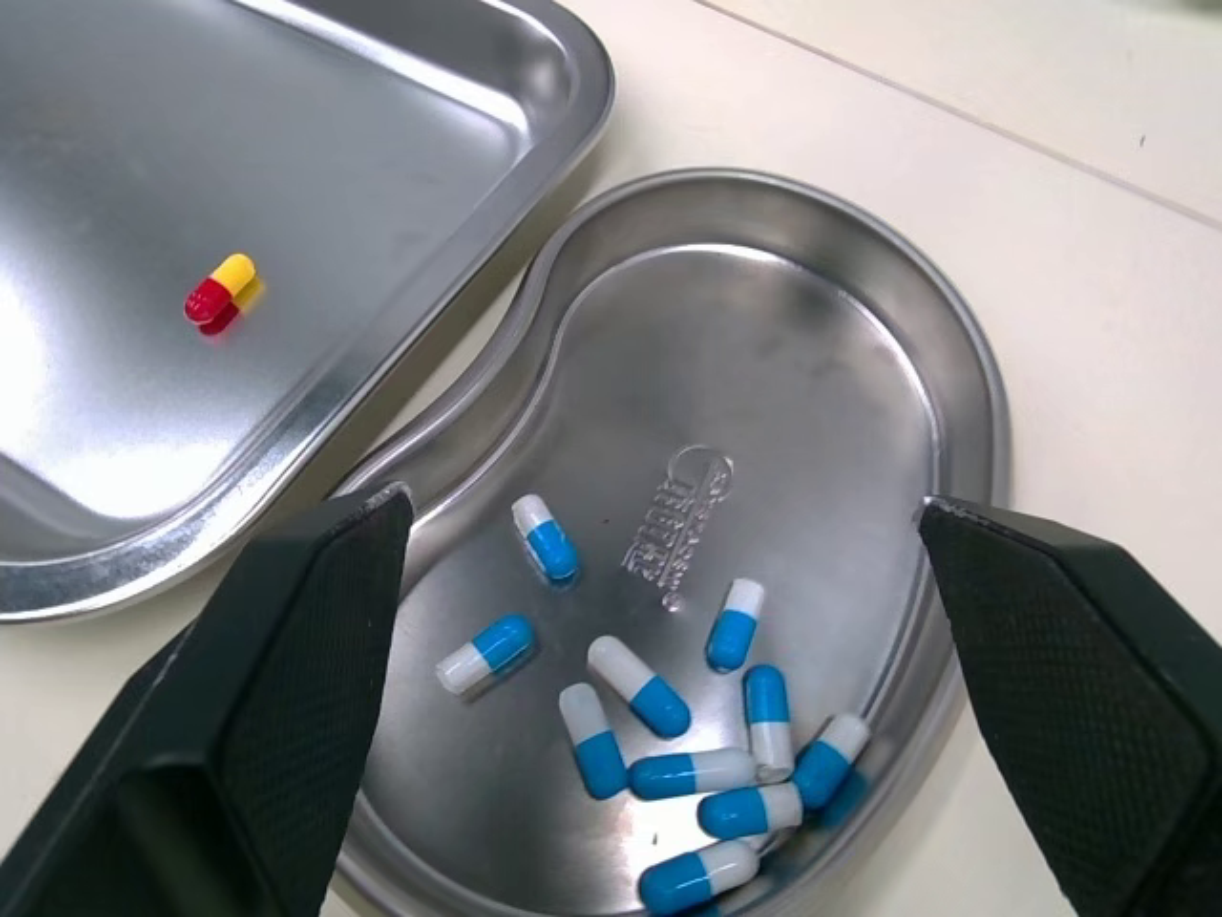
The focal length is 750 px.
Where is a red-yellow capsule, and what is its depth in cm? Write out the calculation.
Location: (210, 300)
Endpoints: (192, 322), (251, 262)
Size in pixels = √((251 - 192)² + (322 - 262)²) = 84 px
Real size ≈ 2.1 cm
Depth = focal length · real size / size in pixels = 750 · 2.1 / 84 = 18.8 cm
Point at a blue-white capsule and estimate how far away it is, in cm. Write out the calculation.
Location: (548, 545)
Endpoints: (520, 501), (570, 578)
Size in pixels = √((570 - 520)² + (578 - 501)²) = 92 px
Real size ≈ 2.0 cm
Depth = focal length · real size / size in pixels = 750 · 2.0 / 92 = 16.3 cm
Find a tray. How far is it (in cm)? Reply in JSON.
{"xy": [363, 144], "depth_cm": 22.2}
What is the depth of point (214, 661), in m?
0.060
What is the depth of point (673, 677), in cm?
14.9
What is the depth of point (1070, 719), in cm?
7.0
